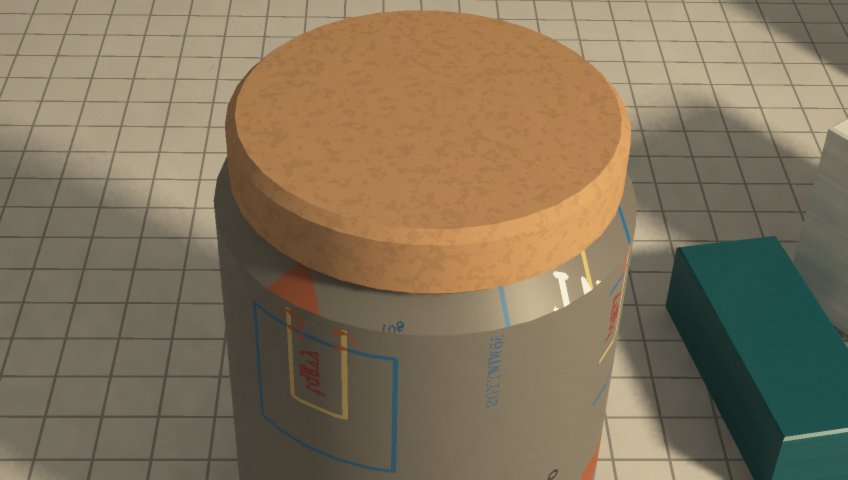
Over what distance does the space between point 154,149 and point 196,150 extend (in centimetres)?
1.4

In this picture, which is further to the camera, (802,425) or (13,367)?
(13,367)

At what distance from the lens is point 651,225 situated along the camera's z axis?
423mm

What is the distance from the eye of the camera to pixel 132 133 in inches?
17.87

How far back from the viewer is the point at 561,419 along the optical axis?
0.880ft

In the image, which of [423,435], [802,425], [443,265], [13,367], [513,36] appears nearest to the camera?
[443,265]

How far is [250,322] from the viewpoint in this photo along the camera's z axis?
0.259 m

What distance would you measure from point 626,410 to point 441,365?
130mm

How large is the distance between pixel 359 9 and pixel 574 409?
0.286 m

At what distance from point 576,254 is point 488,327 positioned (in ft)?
0.071

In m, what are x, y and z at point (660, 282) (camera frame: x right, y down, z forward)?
(0.071, 0.013, 0.402)

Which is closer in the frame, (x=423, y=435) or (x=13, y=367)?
(x=423, y=435)

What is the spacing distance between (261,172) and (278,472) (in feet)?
0.235

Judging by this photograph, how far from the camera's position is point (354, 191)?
0.781 ft

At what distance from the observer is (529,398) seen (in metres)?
0.257

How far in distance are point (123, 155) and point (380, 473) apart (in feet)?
0.705

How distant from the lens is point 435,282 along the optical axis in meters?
0.236

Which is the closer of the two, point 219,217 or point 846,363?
point 219,217

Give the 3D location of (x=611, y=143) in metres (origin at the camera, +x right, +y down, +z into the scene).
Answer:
(0.035, -0.018, 0.251)

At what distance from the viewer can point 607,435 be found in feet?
1.163

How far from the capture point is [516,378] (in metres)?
0.251

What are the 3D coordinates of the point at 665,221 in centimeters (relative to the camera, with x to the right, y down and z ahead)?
(7.6, -0.6, 42.5)

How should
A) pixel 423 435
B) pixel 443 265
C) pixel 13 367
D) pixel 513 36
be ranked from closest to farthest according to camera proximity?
pixel 443 265
pixel 423 435
pixel 513 36
pixel 13 367
